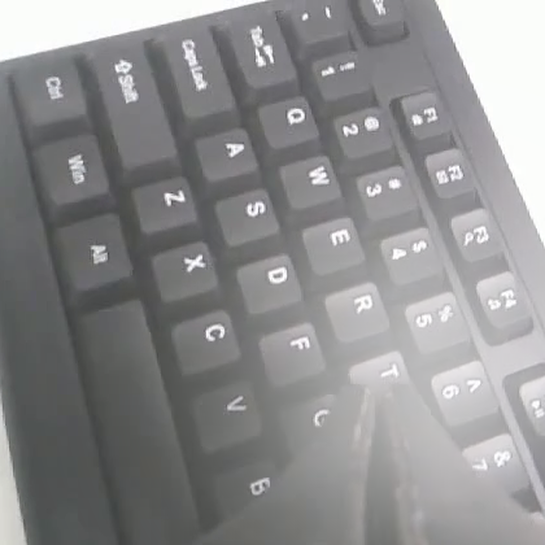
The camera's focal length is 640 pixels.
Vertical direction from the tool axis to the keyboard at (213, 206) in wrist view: up
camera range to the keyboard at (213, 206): 0.171 m
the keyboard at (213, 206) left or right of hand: left
